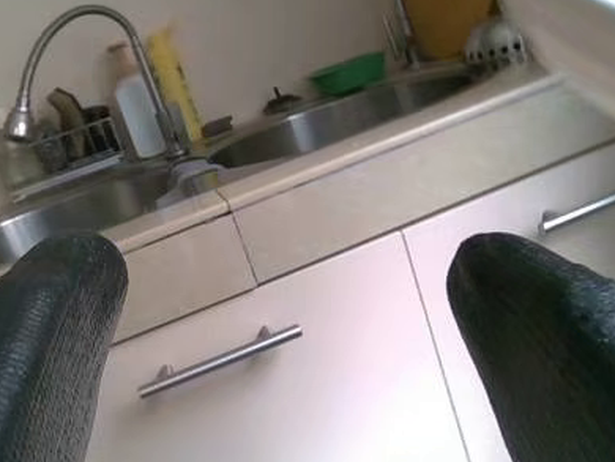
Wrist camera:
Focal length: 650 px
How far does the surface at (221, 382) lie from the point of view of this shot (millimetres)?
590 mm.
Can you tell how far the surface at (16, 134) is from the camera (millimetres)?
767 mm.
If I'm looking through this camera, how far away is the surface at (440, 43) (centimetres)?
105.0 cm.
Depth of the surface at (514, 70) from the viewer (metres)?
0.729 m.
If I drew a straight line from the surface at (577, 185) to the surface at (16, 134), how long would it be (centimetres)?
64.3 cm.
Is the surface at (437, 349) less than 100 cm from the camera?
Yep.
